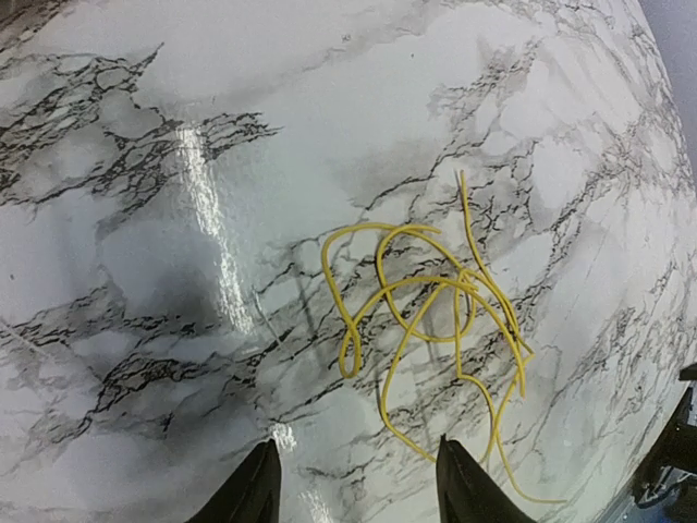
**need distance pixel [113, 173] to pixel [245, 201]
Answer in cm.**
5 cm

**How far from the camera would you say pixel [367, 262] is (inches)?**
6 in

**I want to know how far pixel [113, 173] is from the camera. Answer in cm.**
10 cm

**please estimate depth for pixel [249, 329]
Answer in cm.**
13 cm

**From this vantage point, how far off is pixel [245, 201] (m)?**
0.12 m

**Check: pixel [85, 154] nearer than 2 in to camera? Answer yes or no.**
no

